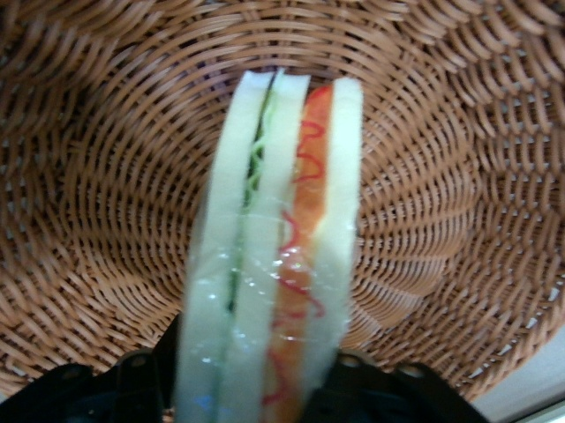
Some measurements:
Operator: Which is more close to camera, the basket weave at (x=89, y=176) or the sandwich at (x=257, y=374)?
Robot: sandwich
Operator: Distance of the spot at (x=11, y=148) from the lens? Give it in millimeters. Number only.
Robot: 134
Operator: What is the distance between the camera and the spot at (x=341, y=152)? Give it in millimeters. Number only.
Robot: 119
Operator: Tell me how far into the scene the spot at (x=176, y=218) sits, measured from the camera. Give it in millimeters. Number only.
Robot: 173
Operator: The spot at (x=188, y=285) closer than the spot at (x=397, y=279)? True or false?
Robot: true
Operator: The sandwich at (x=257, y=374) to the basket weave at (x=89, y=176), how far? Give it in millimeters. Number only.
Robot: 121
Operator: Looking at this photo, what's the depth of the spot at (x=449, y=371)? Give it in millimeters. Number only.
Robot: 202
Operator: Let me know the depth of the spot at (x=253, y=218). Give it in millimeters. Number only.
Robot: 111
